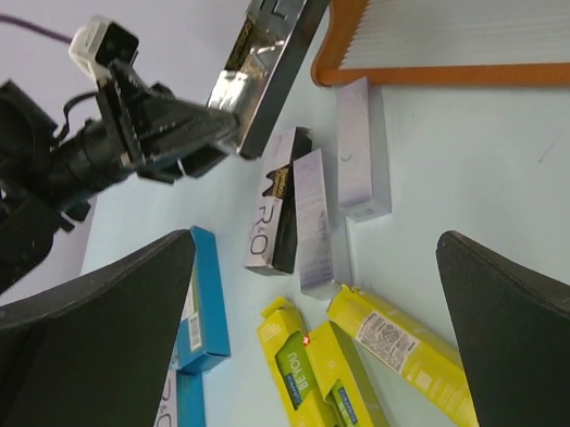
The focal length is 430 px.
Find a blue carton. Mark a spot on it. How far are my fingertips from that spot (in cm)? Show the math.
Where the fingertips would meet: pixel (313, 242), depth ≈ 14.9 cm
Blue carton: pixel (201, 337), depth ≈ 50.0 cm
Ahead = object depth − fingertip depth = 50.0 − 14.9 = 35.1 cm
Right of the fingertips ≈ -13.5 cm
Down from the fingertips ≈ 15.2 cm
Straight-line distance = √(ahead² + right² + down²) = √(35.1² + (-13.5)² + 15.2²) = 40.6 cm
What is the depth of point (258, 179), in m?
0.614
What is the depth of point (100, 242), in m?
0.848
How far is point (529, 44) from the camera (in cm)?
42.3
